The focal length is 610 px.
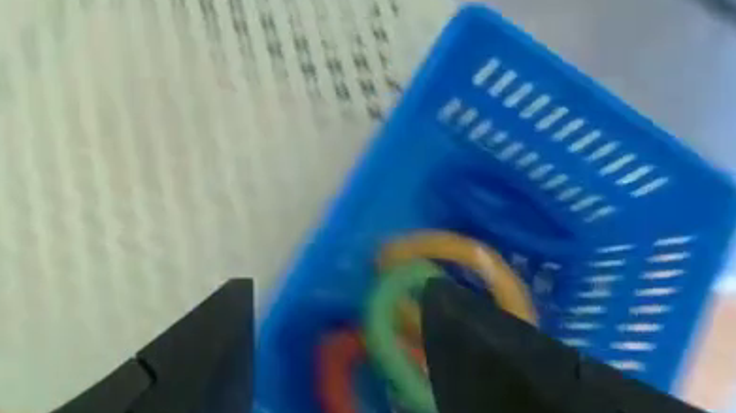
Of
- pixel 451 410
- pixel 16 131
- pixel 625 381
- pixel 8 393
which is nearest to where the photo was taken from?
pixel 625 381

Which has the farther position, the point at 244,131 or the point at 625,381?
the point at 244,131

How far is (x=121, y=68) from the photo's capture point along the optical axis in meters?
0.37

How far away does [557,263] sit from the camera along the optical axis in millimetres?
393

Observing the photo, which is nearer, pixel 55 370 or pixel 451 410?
pixel 451 410

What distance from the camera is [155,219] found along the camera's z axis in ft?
1.15

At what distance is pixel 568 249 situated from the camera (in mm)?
395

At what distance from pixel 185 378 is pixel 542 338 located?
0.152 ft

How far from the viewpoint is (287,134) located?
1.284ft

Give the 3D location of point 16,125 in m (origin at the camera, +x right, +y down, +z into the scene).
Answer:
(-0.207, -0.048, 0.338)

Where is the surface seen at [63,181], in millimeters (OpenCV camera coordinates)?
(-178, -14, 339)

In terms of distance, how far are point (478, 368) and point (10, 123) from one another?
34.5 centimetres

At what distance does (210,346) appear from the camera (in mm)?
75

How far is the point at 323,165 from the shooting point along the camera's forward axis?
39.4cm

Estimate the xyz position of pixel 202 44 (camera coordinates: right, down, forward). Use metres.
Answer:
(-0.108, -0.106, 0.388)

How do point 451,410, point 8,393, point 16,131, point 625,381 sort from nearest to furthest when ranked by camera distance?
point 625,381
point 451,410
point 8,393
point 16,131

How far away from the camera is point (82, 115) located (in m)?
0.35

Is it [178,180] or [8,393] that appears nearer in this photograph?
[8,393]

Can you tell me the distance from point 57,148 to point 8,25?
0.281 feet

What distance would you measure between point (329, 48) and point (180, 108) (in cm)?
11.1

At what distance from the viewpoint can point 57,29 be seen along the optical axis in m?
0.36

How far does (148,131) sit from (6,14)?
4.50 inches
